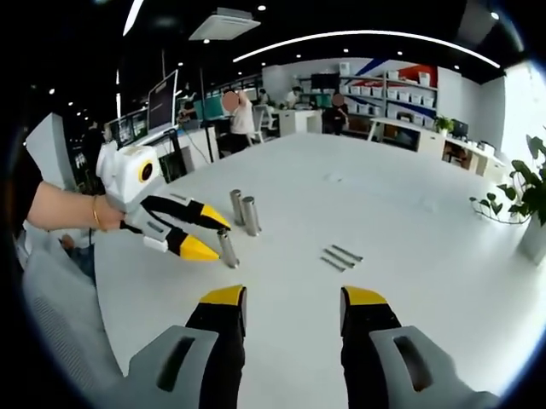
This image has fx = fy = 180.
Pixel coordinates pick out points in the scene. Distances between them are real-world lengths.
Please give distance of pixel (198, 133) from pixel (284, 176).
roughly 184.4 centimeters

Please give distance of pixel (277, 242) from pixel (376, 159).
roughly 54.0 centimeters

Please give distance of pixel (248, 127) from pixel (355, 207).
roughly 228.2 centimeters

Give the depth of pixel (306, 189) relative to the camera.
roughly 42.3 centimeters

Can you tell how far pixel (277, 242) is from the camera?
roughly 28.0 centimeters

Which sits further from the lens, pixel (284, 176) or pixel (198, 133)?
pixel (198, 133)

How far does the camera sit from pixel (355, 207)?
roughly 34.8 centimeters

